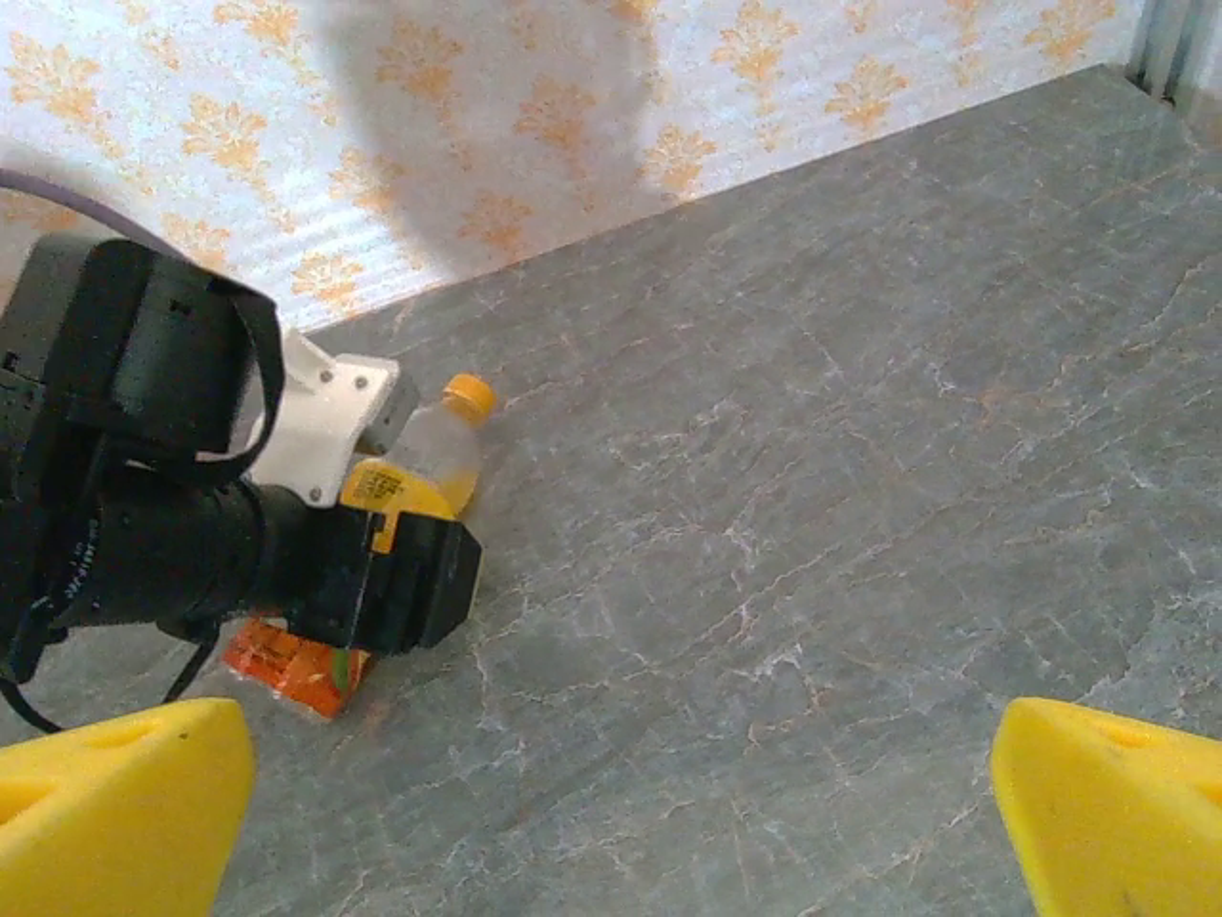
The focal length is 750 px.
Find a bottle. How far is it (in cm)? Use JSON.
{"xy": [440, 444], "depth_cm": 43.1}
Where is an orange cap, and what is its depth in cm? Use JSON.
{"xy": [478, 396], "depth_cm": 44.1}
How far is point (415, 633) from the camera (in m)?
0.329
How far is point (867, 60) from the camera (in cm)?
51.7
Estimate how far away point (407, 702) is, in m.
0.381
